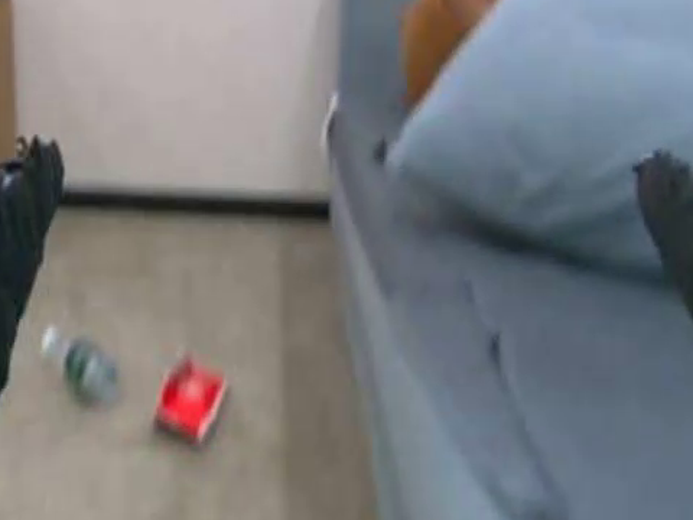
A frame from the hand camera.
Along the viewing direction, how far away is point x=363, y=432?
Somewhere near 1104 millimeters.

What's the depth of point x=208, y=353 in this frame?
Its depth is about 1254 millimeters.

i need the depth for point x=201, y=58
Estimated at 1753 millimeters.

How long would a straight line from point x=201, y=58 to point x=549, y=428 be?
Roughly 1450 millimeters.

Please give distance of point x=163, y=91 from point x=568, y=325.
The distance is about 1376 millimeters.

